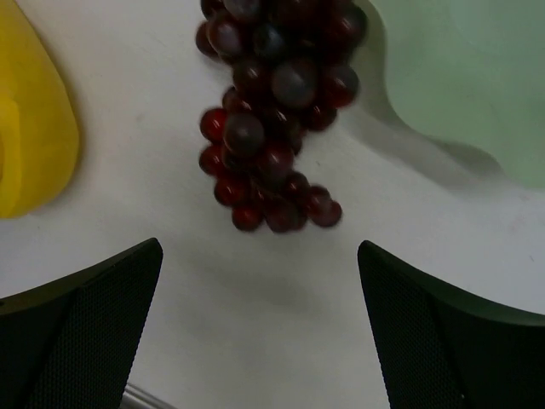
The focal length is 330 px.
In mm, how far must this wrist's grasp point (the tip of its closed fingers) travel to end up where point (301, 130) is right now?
65

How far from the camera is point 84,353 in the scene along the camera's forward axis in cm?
8.9

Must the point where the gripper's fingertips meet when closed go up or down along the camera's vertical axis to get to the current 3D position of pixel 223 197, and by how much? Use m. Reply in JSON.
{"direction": "up", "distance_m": 0.024}

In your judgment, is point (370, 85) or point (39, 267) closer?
point (370, 85)

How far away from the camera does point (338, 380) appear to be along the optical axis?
0.265m

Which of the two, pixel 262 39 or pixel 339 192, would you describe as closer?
pixel 262 39

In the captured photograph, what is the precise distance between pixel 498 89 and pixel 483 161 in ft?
0.145

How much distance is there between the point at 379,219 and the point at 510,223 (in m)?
0.088

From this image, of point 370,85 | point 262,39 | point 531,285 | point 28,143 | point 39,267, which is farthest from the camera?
point 39,267

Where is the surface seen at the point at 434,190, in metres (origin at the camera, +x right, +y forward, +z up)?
(0.108, 0.221, 0.013)

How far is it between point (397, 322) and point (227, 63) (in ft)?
0.461

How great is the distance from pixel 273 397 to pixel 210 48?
264mm

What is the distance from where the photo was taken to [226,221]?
23.5 cm

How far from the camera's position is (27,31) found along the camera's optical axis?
18.5cm

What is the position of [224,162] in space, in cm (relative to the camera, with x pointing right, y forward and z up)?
(-2.5, 17.3, 2.4)

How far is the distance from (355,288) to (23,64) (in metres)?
0.243

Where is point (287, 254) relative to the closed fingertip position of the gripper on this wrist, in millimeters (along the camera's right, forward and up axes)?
(17, 90, -15)

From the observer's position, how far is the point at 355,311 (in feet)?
0.813

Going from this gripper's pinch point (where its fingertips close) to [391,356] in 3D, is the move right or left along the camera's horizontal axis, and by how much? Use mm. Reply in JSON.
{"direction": "right", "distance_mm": 45}

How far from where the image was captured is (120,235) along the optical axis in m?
0.243

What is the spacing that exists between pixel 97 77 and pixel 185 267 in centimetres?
14.2

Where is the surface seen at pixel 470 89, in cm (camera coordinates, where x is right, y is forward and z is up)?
(10.7, 17.9, 6.5)

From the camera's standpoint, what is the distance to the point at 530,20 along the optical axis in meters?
0.189

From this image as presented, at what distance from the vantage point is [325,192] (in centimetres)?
20.1

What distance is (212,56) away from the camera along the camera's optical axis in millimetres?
198

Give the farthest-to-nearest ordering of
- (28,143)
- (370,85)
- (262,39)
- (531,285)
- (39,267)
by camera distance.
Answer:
(39,267)
(531,285)
(370,85)
(28,143)
(262,39)

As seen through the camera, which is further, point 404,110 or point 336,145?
point 336,145
